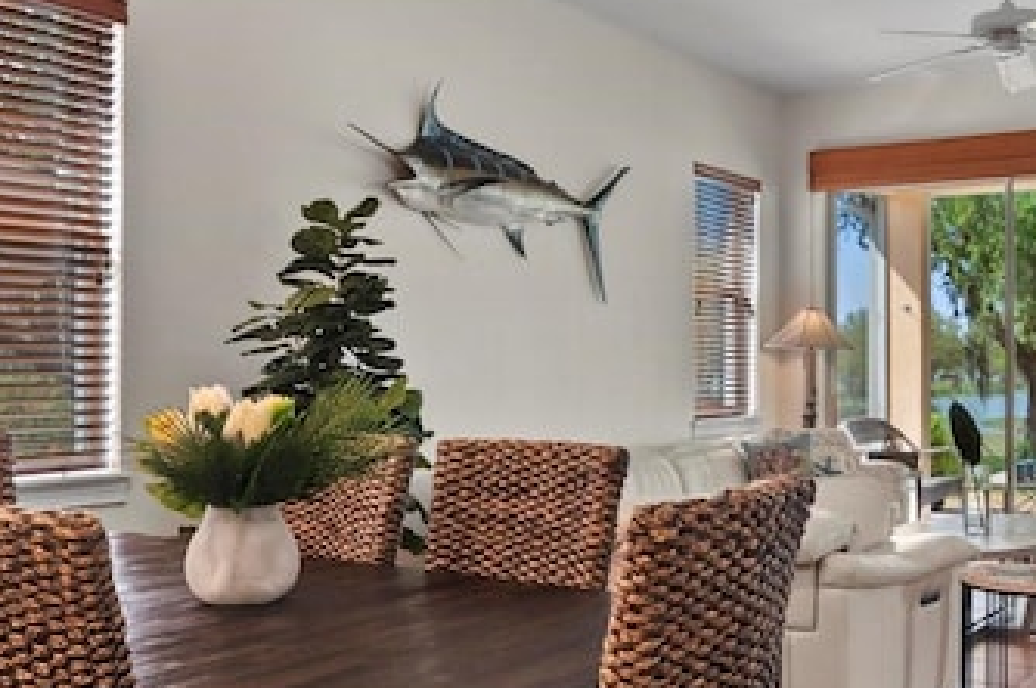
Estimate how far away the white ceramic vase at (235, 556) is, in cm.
225.3
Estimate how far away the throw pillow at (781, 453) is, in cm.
582.8
